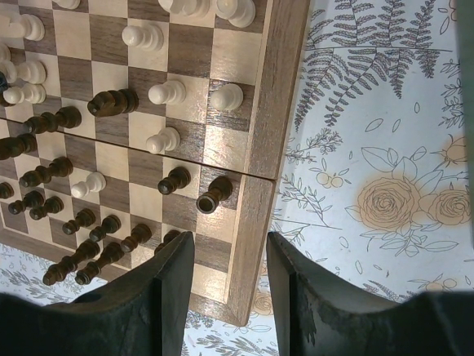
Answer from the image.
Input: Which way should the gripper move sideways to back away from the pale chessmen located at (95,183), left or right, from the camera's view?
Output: right
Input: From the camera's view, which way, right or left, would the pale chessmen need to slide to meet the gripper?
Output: right
